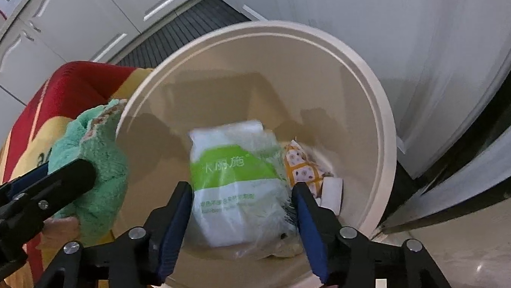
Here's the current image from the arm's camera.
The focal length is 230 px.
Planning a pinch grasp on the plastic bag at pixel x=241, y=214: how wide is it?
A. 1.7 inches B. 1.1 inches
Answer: A
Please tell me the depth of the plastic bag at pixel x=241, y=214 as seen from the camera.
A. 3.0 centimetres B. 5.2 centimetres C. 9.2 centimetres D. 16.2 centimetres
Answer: C
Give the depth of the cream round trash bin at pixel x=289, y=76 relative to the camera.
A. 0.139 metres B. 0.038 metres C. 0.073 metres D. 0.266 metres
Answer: D
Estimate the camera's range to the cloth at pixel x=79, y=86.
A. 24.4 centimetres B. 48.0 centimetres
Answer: A
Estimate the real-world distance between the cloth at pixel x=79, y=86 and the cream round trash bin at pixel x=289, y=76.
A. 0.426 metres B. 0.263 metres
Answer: B
